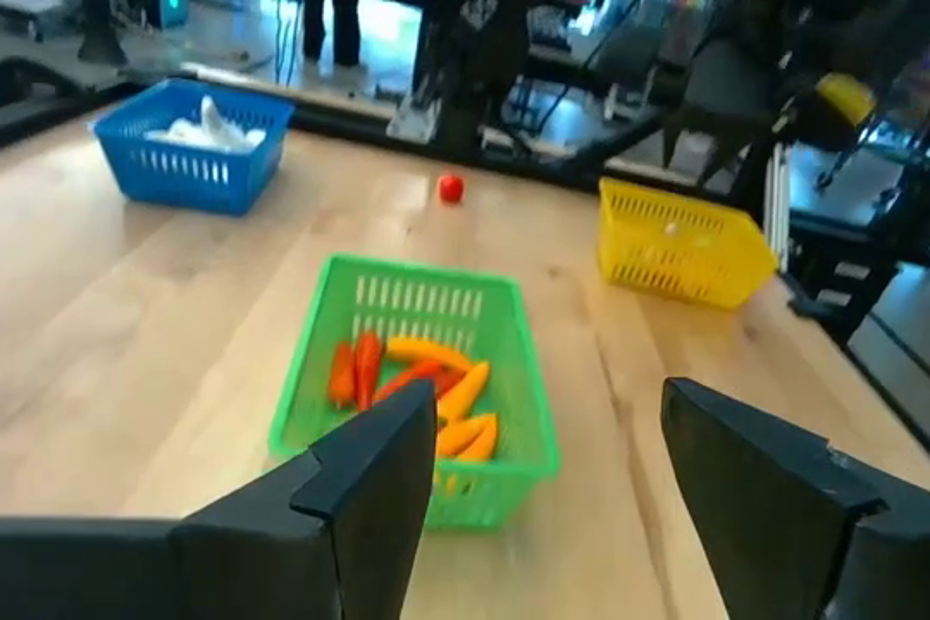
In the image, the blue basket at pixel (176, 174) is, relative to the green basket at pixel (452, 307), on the left.
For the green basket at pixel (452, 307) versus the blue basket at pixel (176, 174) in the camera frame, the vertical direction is down.
